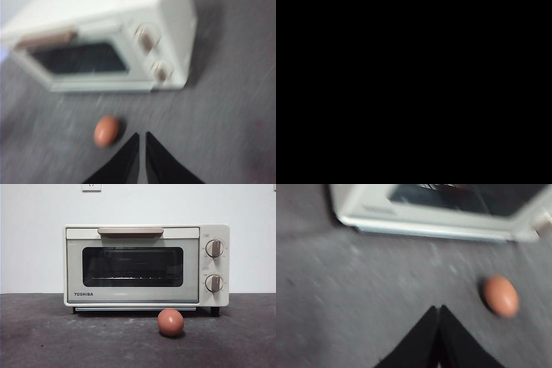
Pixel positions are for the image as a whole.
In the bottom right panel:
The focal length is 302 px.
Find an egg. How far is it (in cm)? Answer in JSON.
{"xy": [500, 296], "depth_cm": 42.4}
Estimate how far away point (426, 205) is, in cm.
38.2
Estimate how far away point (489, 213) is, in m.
0.447
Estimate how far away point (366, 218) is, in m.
0.365
